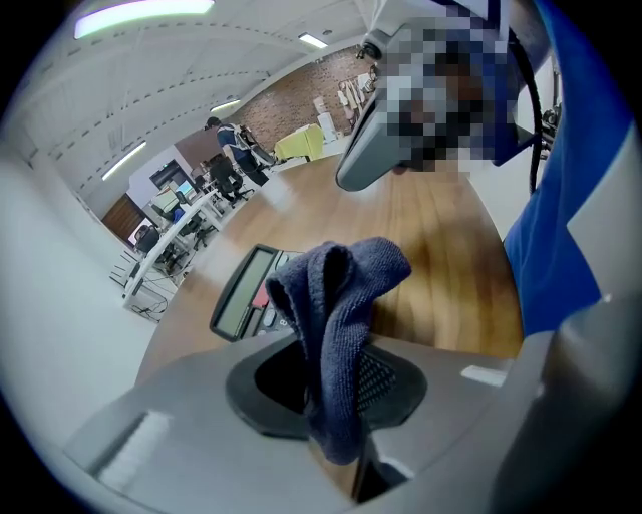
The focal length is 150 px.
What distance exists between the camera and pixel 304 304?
0.074m

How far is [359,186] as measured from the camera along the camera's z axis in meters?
0.119

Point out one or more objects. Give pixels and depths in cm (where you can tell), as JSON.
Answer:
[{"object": "calculator", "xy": [249, 293], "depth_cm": 15.0}, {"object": "cloth", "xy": [341, 302]}]

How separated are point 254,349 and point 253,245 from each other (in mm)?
254

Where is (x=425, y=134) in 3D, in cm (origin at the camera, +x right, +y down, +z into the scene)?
(5.9, -6.9, 6.2)

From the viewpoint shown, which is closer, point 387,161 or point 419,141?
point 419,141

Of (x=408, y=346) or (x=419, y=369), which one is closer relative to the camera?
(x=419, y=369)

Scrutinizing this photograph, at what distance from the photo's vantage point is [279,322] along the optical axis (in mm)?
128

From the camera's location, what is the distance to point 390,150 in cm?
8.0

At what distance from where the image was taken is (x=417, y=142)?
69mm

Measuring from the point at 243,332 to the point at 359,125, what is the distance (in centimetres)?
21.5

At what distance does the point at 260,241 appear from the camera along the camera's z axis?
0.939 ft

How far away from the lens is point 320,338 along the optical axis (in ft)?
0.255

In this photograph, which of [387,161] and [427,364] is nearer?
[427,364]

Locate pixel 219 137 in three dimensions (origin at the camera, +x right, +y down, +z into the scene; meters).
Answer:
(-1.536, -1.761, 1.659)

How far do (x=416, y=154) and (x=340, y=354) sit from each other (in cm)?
12.8

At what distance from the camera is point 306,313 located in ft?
0.246

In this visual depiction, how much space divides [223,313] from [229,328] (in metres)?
0.019
